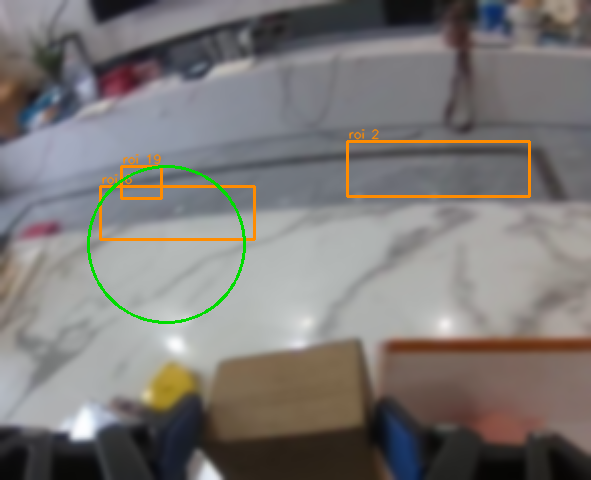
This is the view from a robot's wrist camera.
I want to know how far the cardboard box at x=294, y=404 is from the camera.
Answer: The cardboard box at x=294, y=404 sits about 0.13 metres away.
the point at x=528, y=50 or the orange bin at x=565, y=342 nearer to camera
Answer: The orange bin at x=565, y=342 is closest.
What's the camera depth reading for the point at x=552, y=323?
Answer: Approximately 0.37 metres.
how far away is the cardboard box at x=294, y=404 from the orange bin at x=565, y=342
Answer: Approximately 0.20 metres.
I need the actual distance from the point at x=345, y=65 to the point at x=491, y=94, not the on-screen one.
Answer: I'd say 0.54 metres.
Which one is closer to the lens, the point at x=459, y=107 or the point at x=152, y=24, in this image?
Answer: The point at x=459, y=107 sits closer.
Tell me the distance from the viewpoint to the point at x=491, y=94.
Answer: Somewhere near 1.47 metres.
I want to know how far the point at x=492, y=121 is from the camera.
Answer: It's about 1.53 metres away.
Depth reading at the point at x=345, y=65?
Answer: The depth is 1.54 metres.
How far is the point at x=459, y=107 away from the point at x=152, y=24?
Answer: Close to 1.35 metres.
